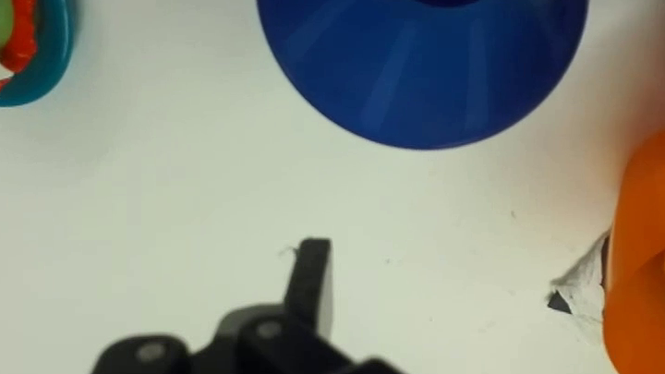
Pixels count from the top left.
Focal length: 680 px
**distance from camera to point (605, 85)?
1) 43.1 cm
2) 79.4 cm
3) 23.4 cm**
3)

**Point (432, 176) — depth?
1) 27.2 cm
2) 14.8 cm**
1)

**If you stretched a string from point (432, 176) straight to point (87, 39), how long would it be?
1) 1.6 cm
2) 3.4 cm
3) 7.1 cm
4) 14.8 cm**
4)

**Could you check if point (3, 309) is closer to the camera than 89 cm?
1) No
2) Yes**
2)

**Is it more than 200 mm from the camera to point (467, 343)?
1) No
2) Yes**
2)

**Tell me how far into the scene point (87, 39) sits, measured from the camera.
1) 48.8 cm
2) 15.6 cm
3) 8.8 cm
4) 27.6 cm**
4)

